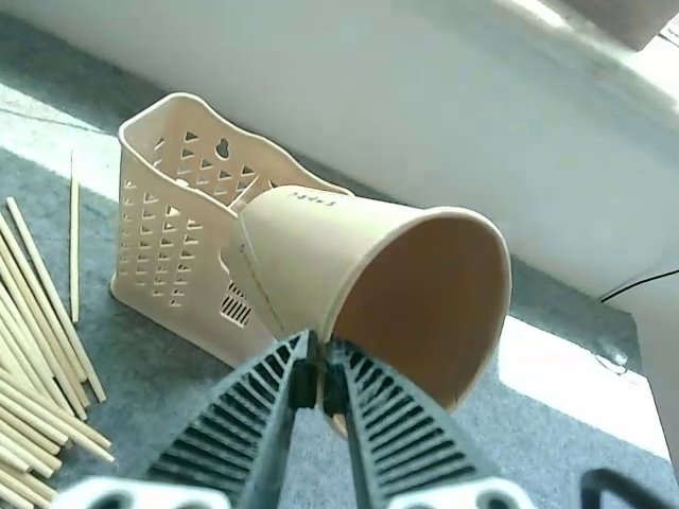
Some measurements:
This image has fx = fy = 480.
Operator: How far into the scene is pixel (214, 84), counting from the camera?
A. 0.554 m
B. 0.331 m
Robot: A
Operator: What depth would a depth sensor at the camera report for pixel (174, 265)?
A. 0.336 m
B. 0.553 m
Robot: A
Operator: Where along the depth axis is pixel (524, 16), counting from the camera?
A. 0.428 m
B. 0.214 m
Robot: A
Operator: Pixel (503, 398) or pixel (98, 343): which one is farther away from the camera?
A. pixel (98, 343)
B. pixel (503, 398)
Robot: B
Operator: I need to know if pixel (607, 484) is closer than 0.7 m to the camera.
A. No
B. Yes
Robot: B
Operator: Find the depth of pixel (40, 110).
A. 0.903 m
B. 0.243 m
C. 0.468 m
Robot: C
